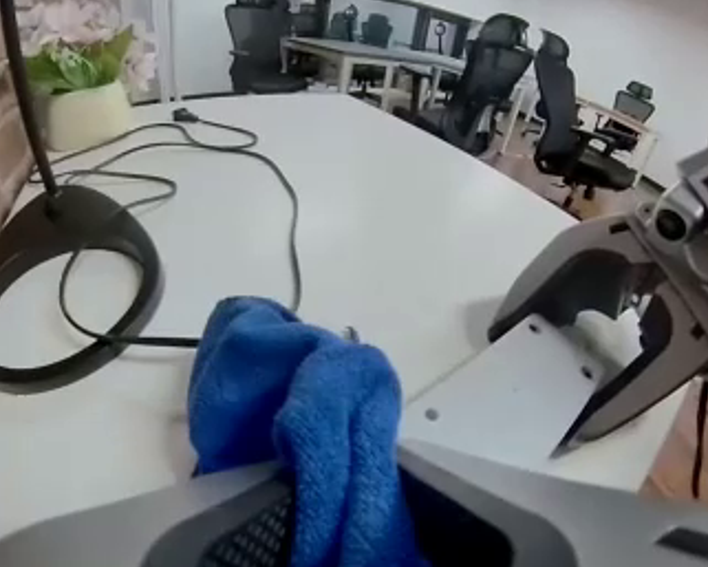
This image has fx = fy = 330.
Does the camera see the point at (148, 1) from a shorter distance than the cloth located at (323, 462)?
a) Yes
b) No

b) No

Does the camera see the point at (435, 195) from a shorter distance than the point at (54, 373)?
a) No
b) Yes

a) No

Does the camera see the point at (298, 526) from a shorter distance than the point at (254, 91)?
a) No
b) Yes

b) Yes

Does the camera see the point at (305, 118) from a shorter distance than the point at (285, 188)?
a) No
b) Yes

a) No

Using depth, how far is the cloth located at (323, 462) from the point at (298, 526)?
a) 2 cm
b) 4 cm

a) 2 cm

